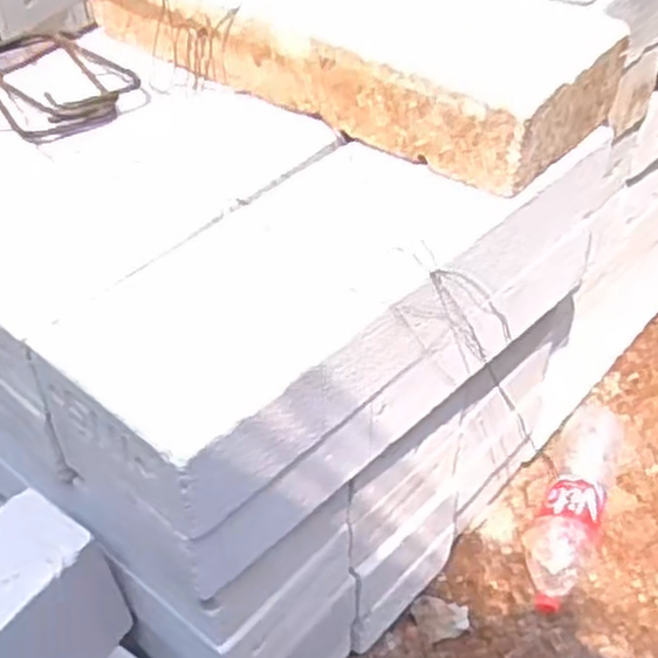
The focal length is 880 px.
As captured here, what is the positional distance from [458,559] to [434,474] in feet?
0.930

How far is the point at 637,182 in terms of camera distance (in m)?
1.192

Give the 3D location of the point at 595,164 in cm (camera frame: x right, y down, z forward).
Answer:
(26.8, -16.6, 92.2)

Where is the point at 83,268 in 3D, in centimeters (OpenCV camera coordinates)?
(-22.1, -5.4, 78.0)

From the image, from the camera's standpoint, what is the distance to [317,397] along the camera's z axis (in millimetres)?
708

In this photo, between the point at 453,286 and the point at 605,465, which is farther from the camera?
the point at 605,465

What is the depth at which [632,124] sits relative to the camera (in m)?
1.076

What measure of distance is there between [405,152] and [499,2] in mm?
183

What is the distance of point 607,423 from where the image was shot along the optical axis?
1.306 meters

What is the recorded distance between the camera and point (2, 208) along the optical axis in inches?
32.76

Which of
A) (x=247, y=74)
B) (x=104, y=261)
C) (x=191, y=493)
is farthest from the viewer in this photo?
(x=247, y=74)

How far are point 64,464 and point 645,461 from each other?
3.005 ft

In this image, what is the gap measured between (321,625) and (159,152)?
553mm

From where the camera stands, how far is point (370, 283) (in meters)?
0.754

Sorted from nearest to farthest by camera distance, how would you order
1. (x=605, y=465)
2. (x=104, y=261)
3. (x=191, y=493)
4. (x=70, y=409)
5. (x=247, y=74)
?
(x=191, y=493) < (x=70, y=409) < (x=104, y=261) < (x=247, y=74) < (x=605, y=465)

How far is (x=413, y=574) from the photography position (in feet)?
3.730

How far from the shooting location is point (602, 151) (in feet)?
2.983

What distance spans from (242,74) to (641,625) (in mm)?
871

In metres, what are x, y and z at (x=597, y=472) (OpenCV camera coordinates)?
(0.384, 0.207, 1.284)

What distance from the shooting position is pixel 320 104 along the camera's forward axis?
2.977ft

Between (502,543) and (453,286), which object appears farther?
(502,543)

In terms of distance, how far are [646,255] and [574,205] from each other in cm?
49.6

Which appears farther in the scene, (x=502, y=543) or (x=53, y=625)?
(x=502, y=543)
